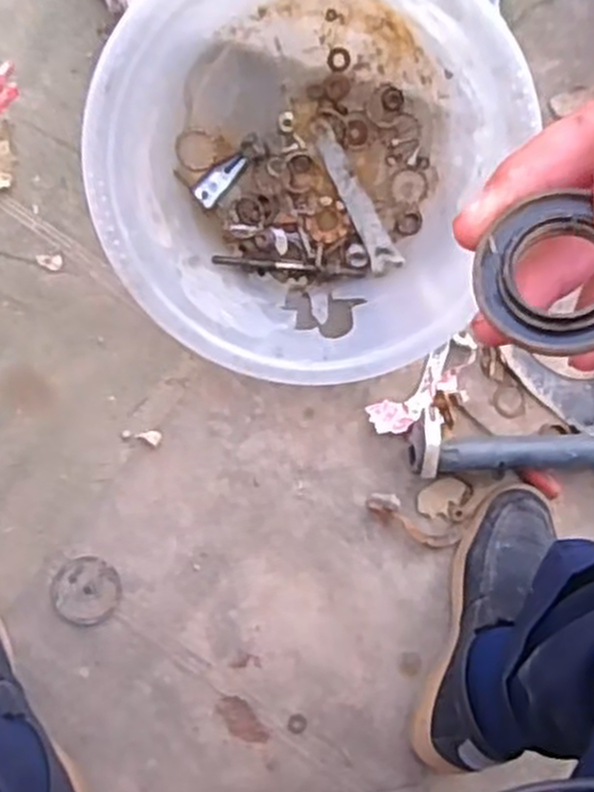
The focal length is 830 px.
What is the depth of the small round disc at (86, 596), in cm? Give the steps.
Edges: (49, 589), (122, 590)
True span ≈ 6.6 cm
Span in pixels = √((122 − 49)² + (590 − 589)²) = 73 px
Depth = focal length × true span ÷ span in pixels = 830 × 6.6 ÷ 73 = 75.0 cm
